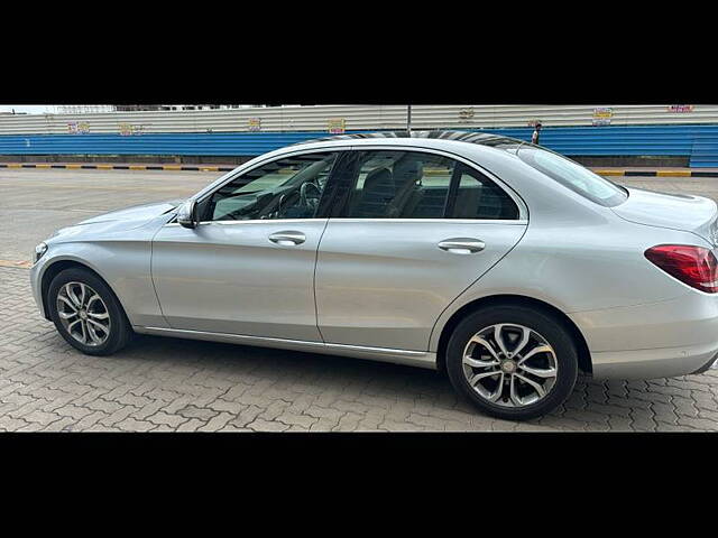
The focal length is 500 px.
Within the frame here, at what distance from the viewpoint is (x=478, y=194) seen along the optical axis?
280 cm

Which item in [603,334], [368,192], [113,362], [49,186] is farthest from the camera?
[49,186]

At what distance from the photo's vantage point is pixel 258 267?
10.3ft

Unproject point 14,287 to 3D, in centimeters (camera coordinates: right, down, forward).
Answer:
(-380, 20, 548)

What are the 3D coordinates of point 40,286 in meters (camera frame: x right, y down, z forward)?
(-2.45, 0.13, 3.83)

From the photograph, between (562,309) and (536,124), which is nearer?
(562,309)

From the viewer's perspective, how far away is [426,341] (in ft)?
9.49

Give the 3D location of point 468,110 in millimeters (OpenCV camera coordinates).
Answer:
(3861, -5603, 17578)

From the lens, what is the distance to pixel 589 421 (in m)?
2.84

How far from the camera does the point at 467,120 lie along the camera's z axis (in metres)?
17.7

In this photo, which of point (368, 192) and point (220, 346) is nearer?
point (368, 192)

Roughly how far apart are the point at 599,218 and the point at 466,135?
1011mm

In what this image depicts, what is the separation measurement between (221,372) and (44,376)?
1266 millimetres

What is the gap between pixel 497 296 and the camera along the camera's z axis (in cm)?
270

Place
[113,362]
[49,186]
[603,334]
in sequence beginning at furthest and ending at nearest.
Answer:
[49,186], [113,362], [603,334]

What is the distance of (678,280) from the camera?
2430 millimetres

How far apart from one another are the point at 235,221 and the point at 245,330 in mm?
725

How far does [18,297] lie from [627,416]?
5.60m

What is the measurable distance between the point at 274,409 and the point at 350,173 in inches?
60.0

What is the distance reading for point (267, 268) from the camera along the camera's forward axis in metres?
3.12

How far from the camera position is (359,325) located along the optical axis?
300 centimetres

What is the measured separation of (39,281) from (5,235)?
5.79m

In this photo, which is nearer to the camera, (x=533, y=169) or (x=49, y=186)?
(x=533, y=169)
